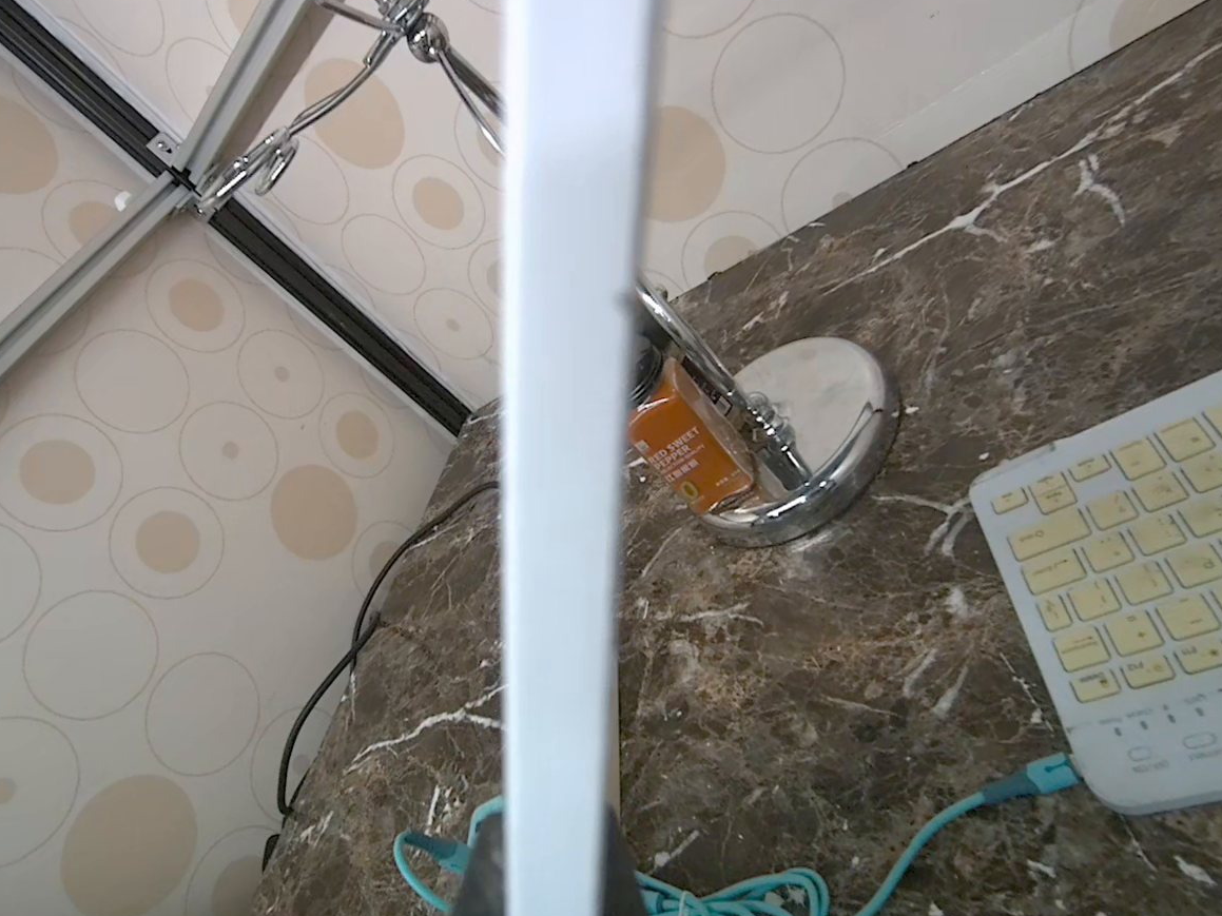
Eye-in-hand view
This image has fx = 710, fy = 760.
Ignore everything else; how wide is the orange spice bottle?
47 mm
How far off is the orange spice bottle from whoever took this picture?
402 mm
